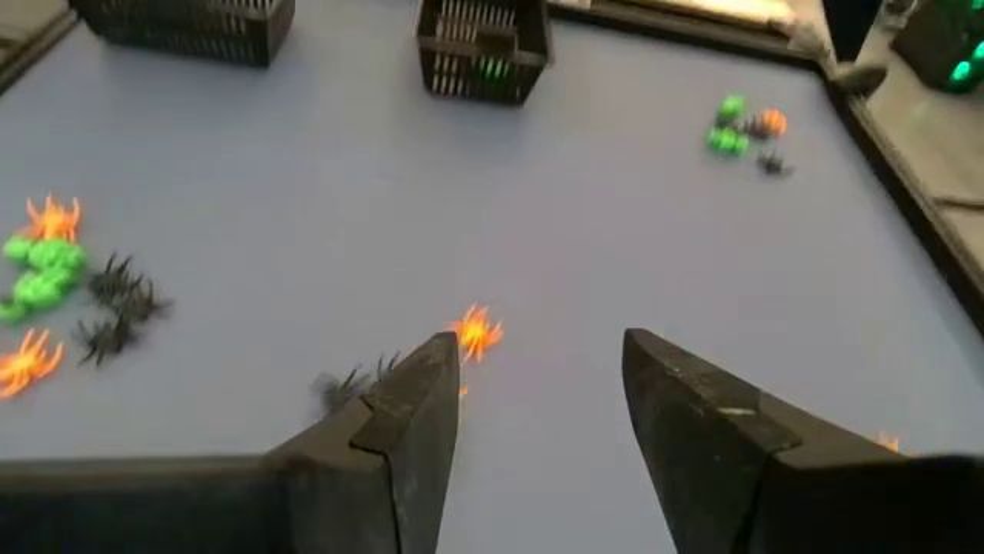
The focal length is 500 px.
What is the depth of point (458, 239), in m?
0.335
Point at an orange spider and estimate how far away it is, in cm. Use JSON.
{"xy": [478, 333], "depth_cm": 29.2}
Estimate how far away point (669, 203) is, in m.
0.398
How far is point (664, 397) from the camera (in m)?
0.084
